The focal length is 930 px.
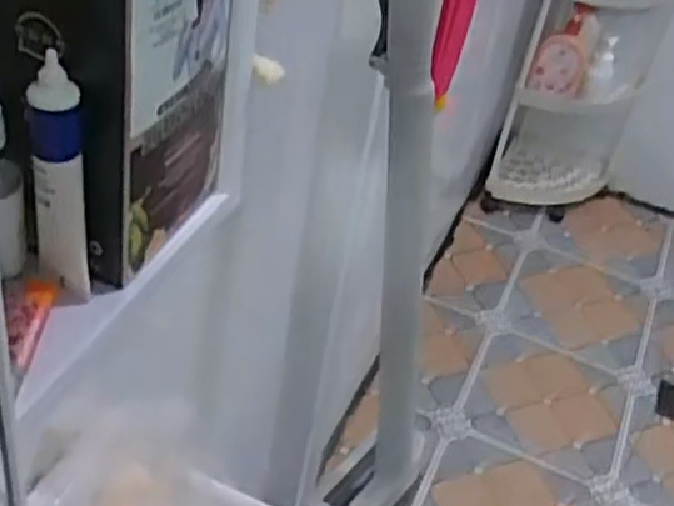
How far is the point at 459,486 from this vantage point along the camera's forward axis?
1.611 meters

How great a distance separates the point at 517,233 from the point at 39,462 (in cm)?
177.0

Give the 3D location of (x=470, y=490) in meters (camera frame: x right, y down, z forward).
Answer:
(0.230, 0.408, 1.608)

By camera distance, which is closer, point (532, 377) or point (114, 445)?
point (114, 445)

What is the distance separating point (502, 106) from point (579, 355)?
0.620 metres

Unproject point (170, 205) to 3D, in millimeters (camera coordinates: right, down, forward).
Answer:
(-74, -21, 416)

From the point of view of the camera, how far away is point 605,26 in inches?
77.99

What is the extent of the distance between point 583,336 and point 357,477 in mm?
1081

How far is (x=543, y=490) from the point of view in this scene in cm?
163.5

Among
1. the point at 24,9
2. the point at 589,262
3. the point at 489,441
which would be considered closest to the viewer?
the point at 24,9

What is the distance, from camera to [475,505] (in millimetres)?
1590

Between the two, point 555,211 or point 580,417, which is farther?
point 555,211

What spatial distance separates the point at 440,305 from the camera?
203.9 centimetres

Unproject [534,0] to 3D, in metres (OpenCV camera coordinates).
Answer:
(0.399, -0.510, 1.863)

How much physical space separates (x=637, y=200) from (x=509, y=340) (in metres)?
0.655

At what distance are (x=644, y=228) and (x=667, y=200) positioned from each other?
0.108 meters

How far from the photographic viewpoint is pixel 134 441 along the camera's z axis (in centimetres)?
62.2

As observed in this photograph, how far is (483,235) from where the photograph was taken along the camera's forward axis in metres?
2.200

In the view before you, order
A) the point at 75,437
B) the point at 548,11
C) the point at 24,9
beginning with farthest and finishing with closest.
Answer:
the point at 548,11, the point at 75,437, the point at 24,9

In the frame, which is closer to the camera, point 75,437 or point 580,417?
point 75,437

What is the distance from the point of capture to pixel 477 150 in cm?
226.2

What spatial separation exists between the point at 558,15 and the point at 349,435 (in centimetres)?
96.7

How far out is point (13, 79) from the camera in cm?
35.7
